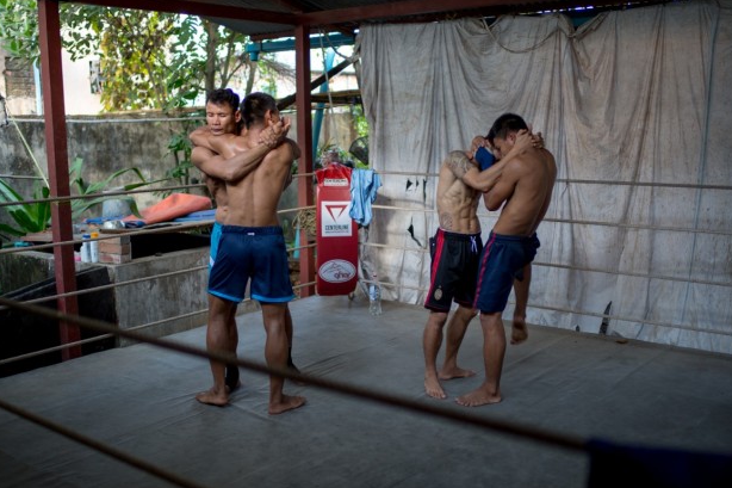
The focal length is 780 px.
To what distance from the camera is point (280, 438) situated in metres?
3.73

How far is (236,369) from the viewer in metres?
4.43

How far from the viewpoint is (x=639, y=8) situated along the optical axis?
554 centimetres

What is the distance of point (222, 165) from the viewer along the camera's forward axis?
3948mm

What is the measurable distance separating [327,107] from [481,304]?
629 centimetres

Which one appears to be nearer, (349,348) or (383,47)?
(349,348)

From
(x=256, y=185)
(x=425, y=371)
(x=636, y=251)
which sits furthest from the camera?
(x=636, y=251)

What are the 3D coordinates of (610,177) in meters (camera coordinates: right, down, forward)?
(1.81, -0.49, 5.77)

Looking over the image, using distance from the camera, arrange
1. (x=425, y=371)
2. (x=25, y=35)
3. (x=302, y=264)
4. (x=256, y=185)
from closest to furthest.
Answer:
(x=256, y=185) → (x=425, y=371) → (x=302, y=264) → (x=25, y=35)

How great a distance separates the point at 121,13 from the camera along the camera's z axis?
10525 mm

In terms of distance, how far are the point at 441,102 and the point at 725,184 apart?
7.52ft

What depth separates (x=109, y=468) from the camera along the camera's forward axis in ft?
11.2

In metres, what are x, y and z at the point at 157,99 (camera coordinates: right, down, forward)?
(-3.02, -2.10, 11.24)

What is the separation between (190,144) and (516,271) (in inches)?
248

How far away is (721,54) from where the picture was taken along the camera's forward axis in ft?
17.2

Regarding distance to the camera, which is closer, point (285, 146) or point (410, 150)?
point (285, 146)

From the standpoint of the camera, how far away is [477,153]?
171 inches

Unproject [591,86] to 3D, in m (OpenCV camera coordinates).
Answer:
(1.67, -1.17, 5.79)

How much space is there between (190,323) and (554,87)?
3800 millimetres

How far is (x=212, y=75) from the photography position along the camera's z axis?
418 inches

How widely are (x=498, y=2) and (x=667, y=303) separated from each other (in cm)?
247

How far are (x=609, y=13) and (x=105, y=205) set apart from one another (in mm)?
5292

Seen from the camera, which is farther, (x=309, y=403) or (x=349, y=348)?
(x=349, y=348)
